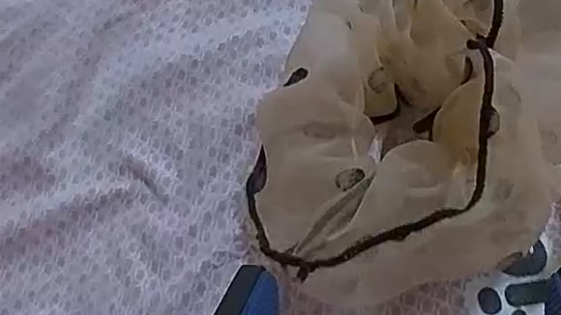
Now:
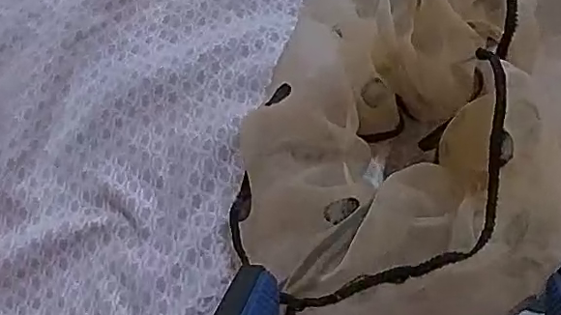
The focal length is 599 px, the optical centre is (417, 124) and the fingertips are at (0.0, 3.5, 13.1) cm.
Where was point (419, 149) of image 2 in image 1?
[413, 131]
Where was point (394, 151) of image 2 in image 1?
[391, 133]
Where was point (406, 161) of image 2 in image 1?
[403, 140]
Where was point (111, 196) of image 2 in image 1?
[134, 166]
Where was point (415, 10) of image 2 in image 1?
[413, 8]
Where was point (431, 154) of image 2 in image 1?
[425, 134]
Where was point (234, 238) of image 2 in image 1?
[249, 205]
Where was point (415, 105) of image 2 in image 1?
[411, 93]
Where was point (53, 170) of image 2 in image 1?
[81, 143]
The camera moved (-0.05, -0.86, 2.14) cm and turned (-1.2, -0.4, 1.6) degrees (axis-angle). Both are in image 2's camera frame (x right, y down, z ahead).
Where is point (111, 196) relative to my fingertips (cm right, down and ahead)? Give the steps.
Match in image 1: (134, 166)
Lens distortion: too large to triangulate
Depth ~ 15.3 cm
Right of the camera ~ -8.7 cm
Down from the camera ~ 2.0 cm
Offset = (right, down, depth) - fingertips = (-8.7, 2.0, 15.3) - (0.0, 3.5, 13.1) = (-8.7, -1.5, 2.2) cm
Would closing now pinch that exact spot? no
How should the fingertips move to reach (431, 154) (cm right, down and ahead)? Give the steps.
Match in image 1: (425, 134)
Lens distortion: small
Without the rotation = (425, 134) rotated by (1.2, 0.4, -1.6) degrees = (429, 121)
Disparity in y = 121 - 154 = -33 px
Pixels from centre = 121 - 124 = -3 px
Depth = (focal length * move down - pixels from centre * move ahead) / disparity = (599 * (-0.86) - (-3) * 2.14) / (-33) = (-515.14 - (-6.42)) / (-33) = -508.72 / (-33) = 15.4 cm
Right of the camera = (x - centre x) * depth / focal length = (431 - 417) * 15.4 / 599 = 0.4 cm
Down from the camera = (y - centre y) * depth / focal length = (154 - 124) * 15.4 / 599 = 0.8 cm
Offset = (right, down, depth) - fingertips = (0.4, 0.8, 15.4) - (0.0, 3.5, 13.1) = (0.4, -2.7, 2.3) cm
Would closing now pinch that exact spot? no
